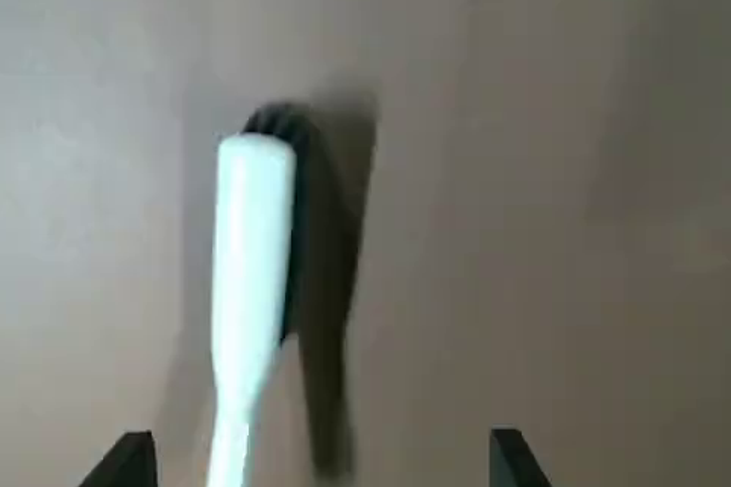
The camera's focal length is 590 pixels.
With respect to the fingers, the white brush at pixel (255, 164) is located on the left.
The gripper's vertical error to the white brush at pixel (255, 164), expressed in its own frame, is 7.2cm up.
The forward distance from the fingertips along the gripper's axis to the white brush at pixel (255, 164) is 13.8cm.
